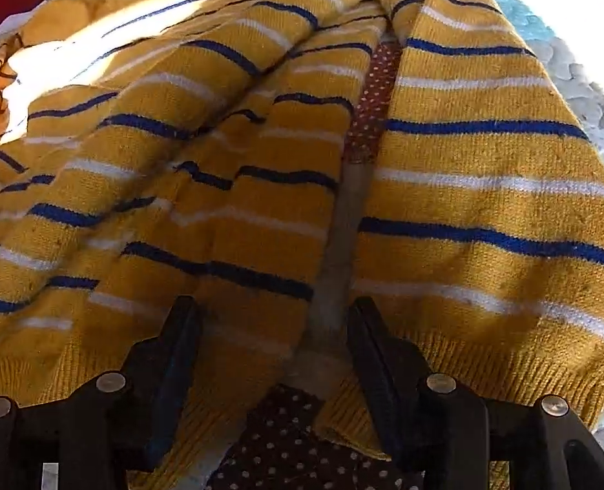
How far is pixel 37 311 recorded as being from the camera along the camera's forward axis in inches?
5.29

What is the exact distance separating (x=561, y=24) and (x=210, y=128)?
0.691 ft

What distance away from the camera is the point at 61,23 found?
321 mm

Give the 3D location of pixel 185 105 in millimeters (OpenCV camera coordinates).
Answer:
(-47, -56, 148)

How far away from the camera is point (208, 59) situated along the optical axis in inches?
5.94

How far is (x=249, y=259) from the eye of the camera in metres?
0.125

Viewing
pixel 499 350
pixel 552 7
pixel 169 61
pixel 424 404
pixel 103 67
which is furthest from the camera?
pixel 103 67

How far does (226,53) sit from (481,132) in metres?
0.110

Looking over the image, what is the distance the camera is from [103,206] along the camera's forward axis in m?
0.136

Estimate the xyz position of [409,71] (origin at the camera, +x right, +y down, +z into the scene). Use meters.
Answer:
(0.045, -0.069, 0.147)

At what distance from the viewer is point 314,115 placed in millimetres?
154

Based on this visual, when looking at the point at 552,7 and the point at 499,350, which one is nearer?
the point at 499,350

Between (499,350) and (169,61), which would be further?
(169,61)

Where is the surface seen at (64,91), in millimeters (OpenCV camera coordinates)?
(-158, -100, 216)

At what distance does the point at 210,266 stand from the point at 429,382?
0.253ft

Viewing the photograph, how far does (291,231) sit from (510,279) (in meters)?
0.071

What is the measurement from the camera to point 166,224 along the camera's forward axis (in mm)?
136

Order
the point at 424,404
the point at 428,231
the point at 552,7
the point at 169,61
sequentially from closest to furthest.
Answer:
the point at 424,404 → the point at 428,231 → the point at 169,61 → the point at 552,7

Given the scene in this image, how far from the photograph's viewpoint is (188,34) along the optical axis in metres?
0.234

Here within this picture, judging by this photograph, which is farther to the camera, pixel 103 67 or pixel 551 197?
pixel 103 67

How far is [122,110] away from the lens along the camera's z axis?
0.467 feet

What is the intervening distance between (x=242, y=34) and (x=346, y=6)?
74 millimetres

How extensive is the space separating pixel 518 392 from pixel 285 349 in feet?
0.228
